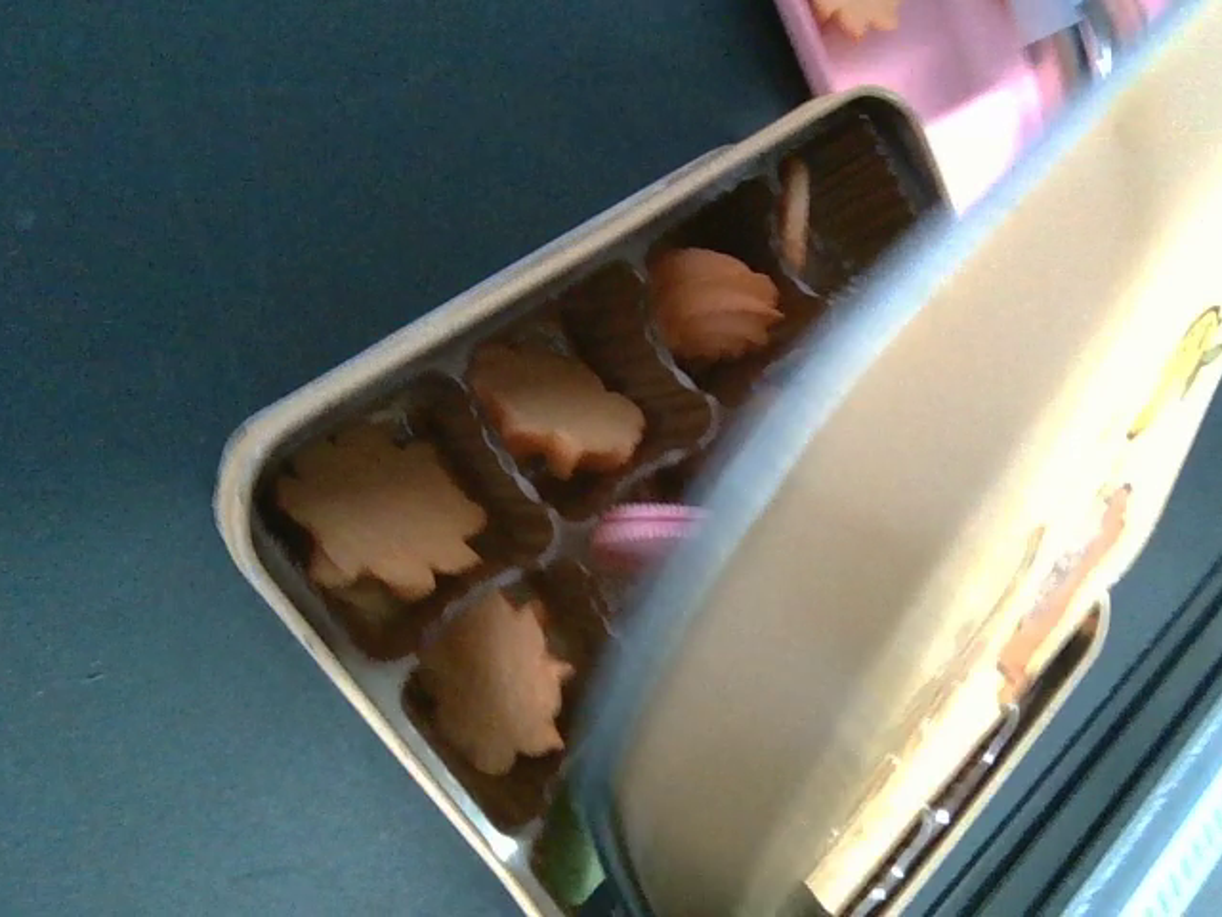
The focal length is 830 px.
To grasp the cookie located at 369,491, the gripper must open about 3 cm.
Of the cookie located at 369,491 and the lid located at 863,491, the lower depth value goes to the lid.
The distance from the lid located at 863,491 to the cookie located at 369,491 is 12 cm.
